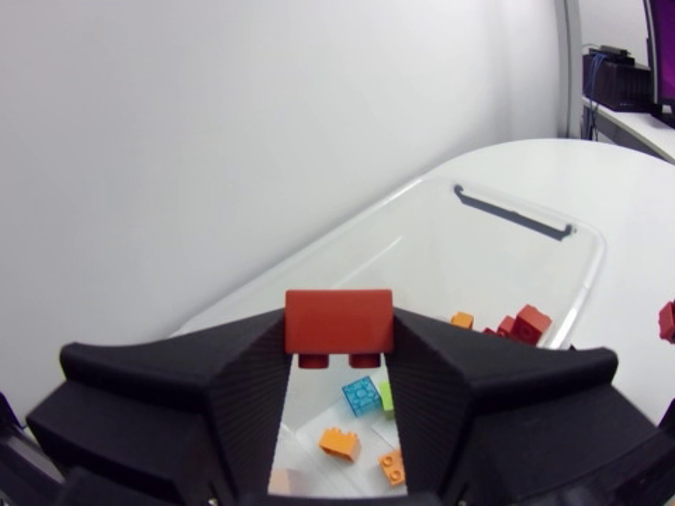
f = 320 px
Estimate the distance from the camera to the spot at pixel (110, 269). 368 millimeters
depth of the wide red brick at (339, 322) 95 millimeters
Could you check which is nearer to the camera, the spot at pixel (394, 474) or the spot at pixel (166, 211)? the spot at pixel (394, 474)
What depth does the camera see the spot at pixel (516, 328) at? 254 millimeters
Measure the spot at pixel (516, 328) to the wide red brick at (339, 322), straight line. 233 millimeters
From where this photo was taken, how far away is the spot at pixel (153, 80)? 310 millimeters
